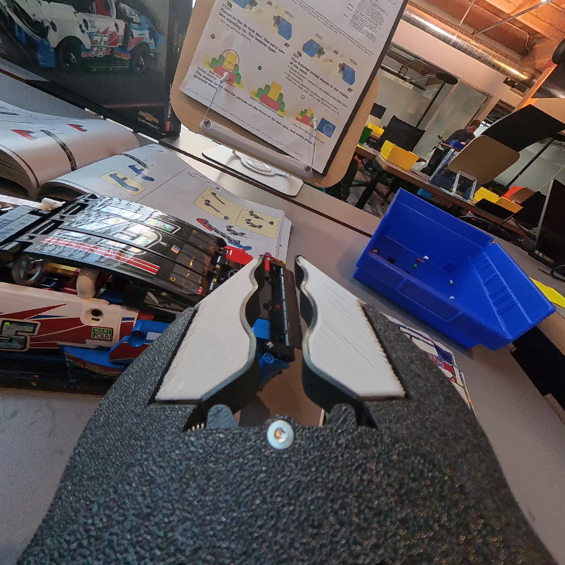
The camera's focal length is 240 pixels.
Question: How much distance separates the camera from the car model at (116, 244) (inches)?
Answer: 5.4 in.

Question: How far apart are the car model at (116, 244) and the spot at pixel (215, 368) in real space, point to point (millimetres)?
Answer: 112 mm.

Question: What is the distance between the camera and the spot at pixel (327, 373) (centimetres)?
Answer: 6.9 cm.

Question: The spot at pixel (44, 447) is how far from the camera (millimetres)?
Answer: 118 mm.

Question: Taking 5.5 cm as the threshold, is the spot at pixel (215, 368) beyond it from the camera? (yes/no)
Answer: Yes.

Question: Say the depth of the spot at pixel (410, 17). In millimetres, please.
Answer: 4499 mm.

